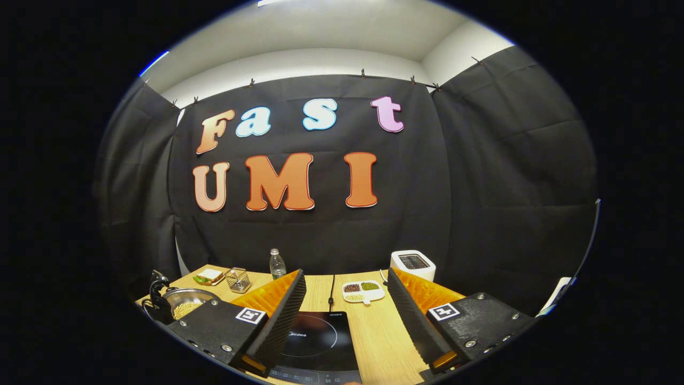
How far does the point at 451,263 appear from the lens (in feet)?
2.609

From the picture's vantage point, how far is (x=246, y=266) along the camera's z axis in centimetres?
79.4

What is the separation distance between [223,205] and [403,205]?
978mm

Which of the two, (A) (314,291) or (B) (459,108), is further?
(B) (459,108)

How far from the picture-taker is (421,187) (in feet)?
2.808

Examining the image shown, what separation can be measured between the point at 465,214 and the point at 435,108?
81.7 centimetres

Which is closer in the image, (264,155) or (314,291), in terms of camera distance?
(314,291)

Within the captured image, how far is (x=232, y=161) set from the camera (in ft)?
2.549

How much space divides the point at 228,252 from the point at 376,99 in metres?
1.343

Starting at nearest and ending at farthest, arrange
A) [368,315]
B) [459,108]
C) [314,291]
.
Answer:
1. [368,315]
2. [314,291]
3. [459,108]

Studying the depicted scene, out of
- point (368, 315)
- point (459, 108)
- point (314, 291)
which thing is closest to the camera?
point (368, 315)

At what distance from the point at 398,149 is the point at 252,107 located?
0.901 m

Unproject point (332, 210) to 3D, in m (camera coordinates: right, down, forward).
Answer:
(-0.050, 0.079, 0.824)

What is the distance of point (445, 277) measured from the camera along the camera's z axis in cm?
80.4

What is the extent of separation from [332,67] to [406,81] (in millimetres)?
565

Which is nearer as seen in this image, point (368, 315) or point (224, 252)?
point (368, 315)

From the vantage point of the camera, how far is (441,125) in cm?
89.1

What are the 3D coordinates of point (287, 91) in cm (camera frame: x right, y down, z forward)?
(-34.1, -73.0, 81.7)

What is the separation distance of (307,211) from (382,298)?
554 millimetres

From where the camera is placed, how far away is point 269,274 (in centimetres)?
73.0

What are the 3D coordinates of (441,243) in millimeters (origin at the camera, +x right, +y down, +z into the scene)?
(573, 310, 843)

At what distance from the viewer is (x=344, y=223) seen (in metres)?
0.827

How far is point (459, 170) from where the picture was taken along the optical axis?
0.800 metres
